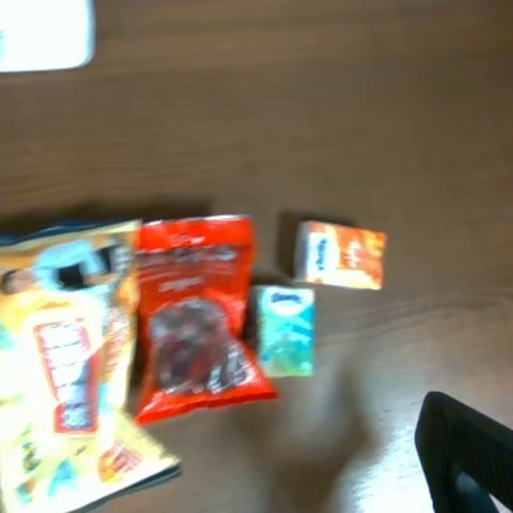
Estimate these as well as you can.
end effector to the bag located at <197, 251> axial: 0.258 m.
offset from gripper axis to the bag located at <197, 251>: 0.003 m to the right / 0.083 m down.
